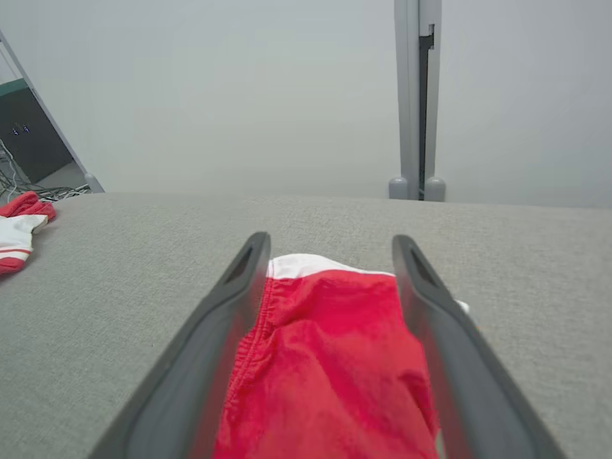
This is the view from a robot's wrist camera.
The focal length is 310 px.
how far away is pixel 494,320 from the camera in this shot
7.4 inches.
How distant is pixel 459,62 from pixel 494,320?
16.5 inches.
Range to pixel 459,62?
17.4 inches.
